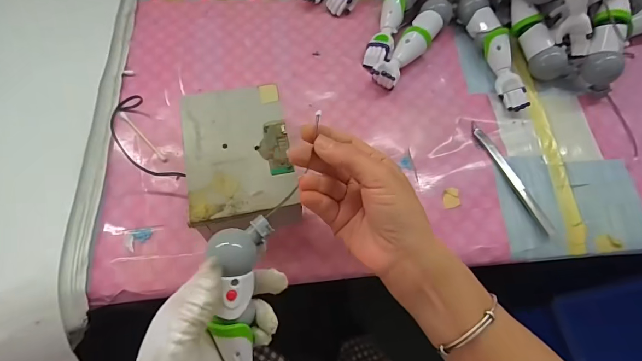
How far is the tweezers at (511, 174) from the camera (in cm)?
38.4
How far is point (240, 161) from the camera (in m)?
0.326
